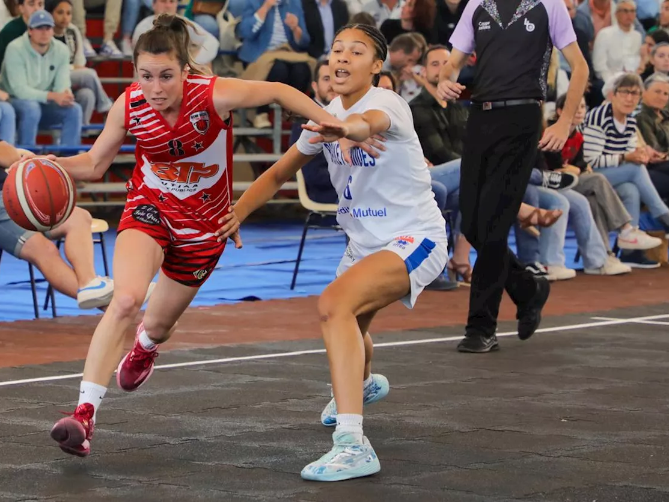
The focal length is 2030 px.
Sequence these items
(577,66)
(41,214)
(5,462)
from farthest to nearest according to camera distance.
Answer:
1. (577,66)
2. (41,214)
3. (5,462)

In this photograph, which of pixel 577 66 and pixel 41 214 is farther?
pixel 577 66

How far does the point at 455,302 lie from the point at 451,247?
7.52 ft

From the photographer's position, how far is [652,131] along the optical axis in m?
19.5

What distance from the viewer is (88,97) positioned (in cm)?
2066

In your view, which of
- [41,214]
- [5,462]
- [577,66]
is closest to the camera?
[5,462]

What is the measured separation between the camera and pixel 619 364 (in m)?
10.7

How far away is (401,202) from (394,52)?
960 cm

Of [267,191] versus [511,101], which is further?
[511,101]

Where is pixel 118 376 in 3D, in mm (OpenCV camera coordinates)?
(-918, 531, 8608)

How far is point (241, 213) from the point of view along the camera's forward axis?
808cm

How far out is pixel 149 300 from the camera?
8636 millimetres

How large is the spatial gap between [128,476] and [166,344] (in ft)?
16.0

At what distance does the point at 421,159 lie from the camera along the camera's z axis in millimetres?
8076

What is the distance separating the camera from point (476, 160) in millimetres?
11292

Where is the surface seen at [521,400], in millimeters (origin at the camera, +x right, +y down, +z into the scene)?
(843, 675, 9128)

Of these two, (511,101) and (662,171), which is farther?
(662,171)

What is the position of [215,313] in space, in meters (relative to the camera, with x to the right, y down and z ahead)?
(-0.80, 0.42, 13.67)

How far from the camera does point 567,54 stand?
1121 centimetres

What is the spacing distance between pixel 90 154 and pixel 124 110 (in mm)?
282

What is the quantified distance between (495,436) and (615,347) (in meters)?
3.86

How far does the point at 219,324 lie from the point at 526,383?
3.51 m

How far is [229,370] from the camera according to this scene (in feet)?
34.0
